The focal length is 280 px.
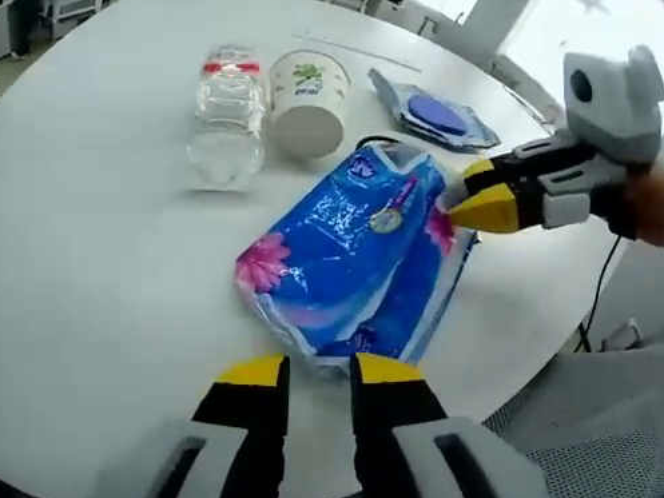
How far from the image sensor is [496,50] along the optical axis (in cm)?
194.2

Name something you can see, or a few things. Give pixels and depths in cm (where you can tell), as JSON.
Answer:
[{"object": "blue disc", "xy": [440, 115], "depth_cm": 34.9}, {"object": "grey mesh chair", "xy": [595, 447]}, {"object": "paper cup", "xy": [310, 100], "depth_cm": 17.2}, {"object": "blue flower-printed tissue pack", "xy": [345, 265], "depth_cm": 14.3}, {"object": "white table", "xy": [59, 250]}, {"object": "clear plastic bottle", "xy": [226, 115]}]

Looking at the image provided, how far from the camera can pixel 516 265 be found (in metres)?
0.25

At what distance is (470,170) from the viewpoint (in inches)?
7.23

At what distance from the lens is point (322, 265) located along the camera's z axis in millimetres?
143

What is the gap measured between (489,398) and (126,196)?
11.20 inches

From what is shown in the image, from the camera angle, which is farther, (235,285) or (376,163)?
(376,163)

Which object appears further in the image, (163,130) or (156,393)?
(163,130)

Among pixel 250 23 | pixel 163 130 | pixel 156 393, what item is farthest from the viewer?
pixel 250 23

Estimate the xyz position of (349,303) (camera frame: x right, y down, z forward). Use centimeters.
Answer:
(0.8, 2.6, 13.4)

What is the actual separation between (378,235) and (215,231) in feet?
0.31

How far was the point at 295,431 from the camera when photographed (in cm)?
11.5

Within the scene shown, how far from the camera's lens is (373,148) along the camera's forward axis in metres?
0.18

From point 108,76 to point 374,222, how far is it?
0.32 m

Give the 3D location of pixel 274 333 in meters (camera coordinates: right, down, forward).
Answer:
(-0.029, 0.043, 0.137)

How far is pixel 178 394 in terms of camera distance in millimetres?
105

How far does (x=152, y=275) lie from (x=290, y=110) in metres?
0.14

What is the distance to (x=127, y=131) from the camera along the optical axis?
16.7 cm
